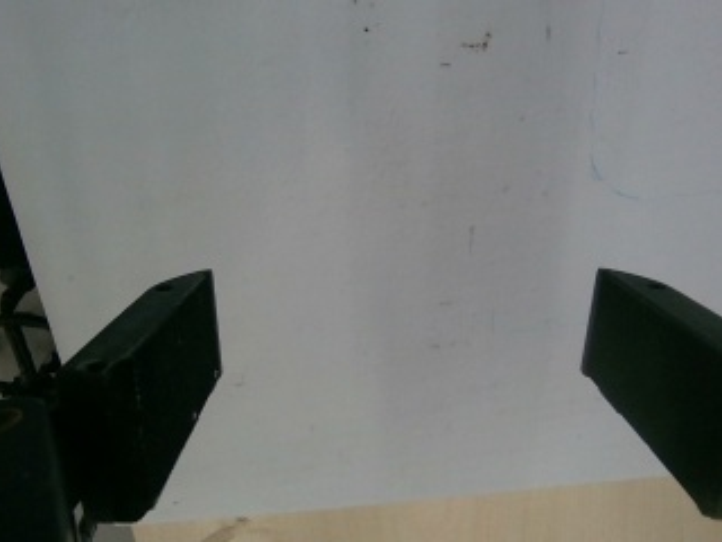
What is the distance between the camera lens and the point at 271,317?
0.279m

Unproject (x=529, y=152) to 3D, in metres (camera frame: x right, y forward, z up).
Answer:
(0.087, 0.254, 0.061)

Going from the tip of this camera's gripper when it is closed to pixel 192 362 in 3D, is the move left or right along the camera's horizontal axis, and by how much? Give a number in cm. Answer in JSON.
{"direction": "left", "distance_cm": 3.8}

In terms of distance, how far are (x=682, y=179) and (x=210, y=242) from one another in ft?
0.839

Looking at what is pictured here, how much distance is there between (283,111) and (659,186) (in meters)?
0.204

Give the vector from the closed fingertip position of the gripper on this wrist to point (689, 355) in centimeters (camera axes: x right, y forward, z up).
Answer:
(4.3, -3.6, -0.5)

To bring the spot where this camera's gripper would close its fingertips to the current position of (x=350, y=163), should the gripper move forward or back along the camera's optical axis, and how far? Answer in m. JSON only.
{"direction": "forward", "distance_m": 0.138}

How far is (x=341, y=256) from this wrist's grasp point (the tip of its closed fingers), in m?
0.158

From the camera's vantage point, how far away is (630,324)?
0.090 m

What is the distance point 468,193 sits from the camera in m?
0.259

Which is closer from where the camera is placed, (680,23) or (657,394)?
(657,394)

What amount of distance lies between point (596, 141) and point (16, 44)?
0.933ft

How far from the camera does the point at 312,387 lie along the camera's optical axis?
0.974 ft

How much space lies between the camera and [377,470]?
323 millimetres

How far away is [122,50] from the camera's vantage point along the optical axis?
22.6 centimetres

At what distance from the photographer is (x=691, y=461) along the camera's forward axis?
0.076m

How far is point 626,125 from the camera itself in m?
0.252

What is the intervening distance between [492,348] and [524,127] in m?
0.128

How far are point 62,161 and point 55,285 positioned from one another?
6.9cm

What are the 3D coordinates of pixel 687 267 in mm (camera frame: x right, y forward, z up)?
(189, 283, 2)

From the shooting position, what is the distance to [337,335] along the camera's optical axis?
28.5cm

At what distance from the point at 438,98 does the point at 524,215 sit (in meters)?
0.079

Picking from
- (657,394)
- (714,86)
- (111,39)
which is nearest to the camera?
(657,394)

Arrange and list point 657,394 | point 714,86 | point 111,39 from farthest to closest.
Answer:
1. point 714,86
2. point 111,39
3. point 657,394

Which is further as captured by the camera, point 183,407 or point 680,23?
point 680,23

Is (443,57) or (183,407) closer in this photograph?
(183,407)

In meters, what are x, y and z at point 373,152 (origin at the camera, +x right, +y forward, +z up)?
(0.006, 0.249, 0.060)
